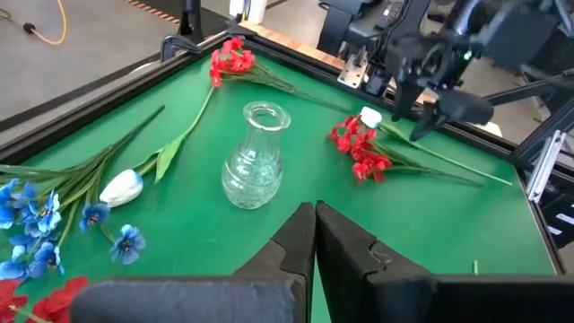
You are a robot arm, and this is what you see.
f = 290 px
Which side should I shove the leaf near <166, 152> from, right or left, so it slides out of the frame across the closer side edge?
a: left
b: right
=> b
To slide the blue flower near <130, 242> toward the centre of the photo, which side of it should I push, right or left?
a: right
b: left
=> b
If the gripper's lateral error is its position minus the blue flower near <130, 242>'s, with leftward positive in the camera view, is that error negative or positive?
a: negative
b: positive
=> a
Would pushing the leaf toward the gripper mean moving it rightward in the camera's view?
a: no
b: yes
=> b
